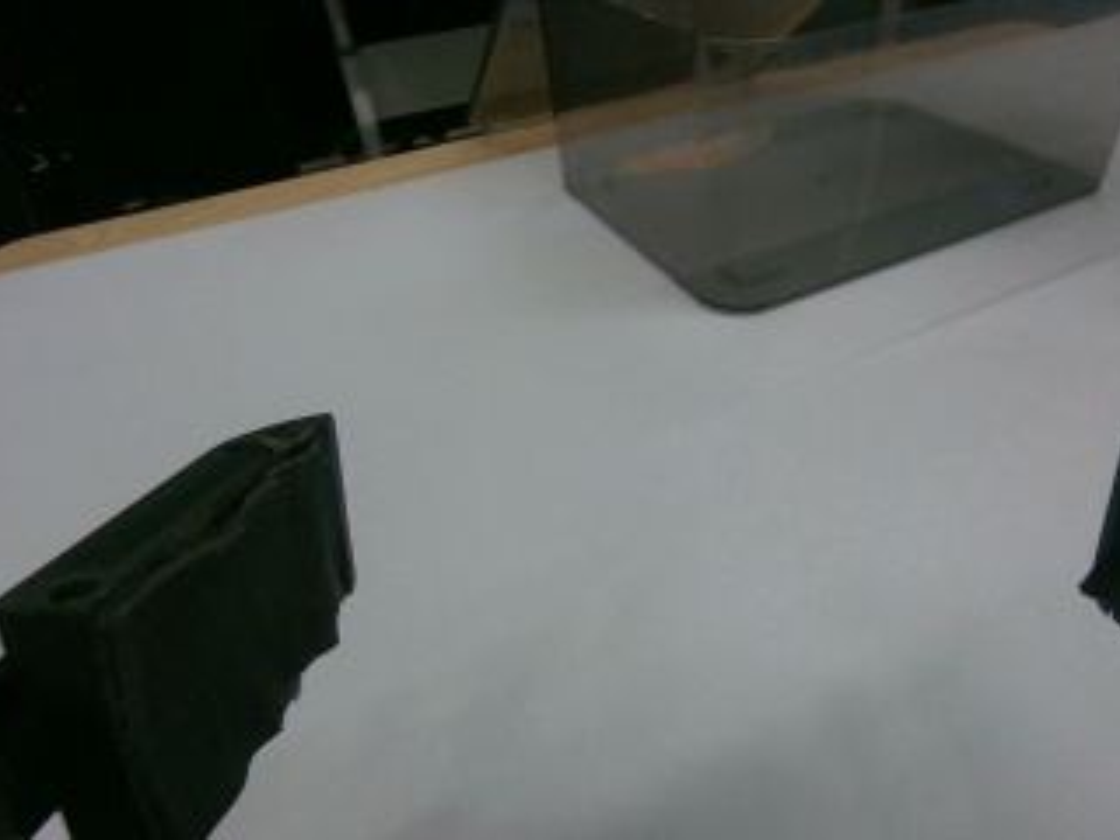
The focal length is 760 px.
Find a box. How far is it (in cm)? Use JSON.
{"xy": [803, 138], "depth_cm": 25.9}
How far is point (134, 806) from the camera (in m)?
0.056
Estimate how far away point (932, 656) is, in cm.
18.0
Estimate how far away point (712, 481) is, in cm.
22.7
